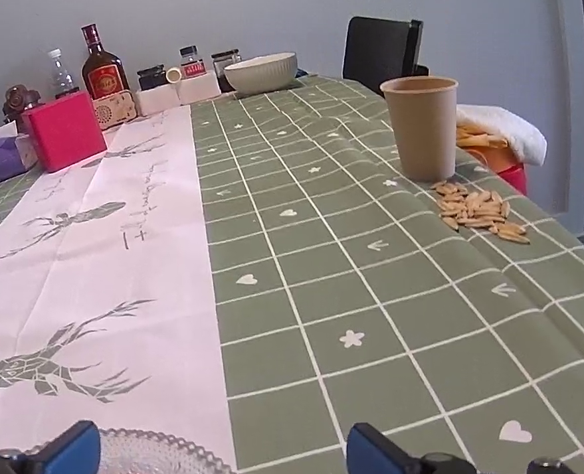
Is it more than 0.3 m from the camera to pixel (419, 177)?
yep
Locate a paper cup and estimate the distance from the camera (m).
(421, 133), 0.445 m
